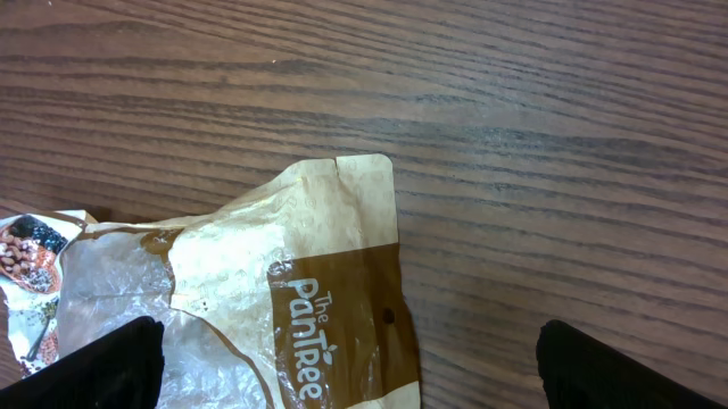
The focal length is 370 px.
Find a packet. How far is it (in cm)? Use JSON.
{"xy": [266, 278], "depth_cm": 15.9}
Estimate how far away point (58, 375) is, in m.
0.064
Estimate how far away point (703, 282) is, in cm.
15.9
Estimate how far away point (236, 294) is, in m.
0.161
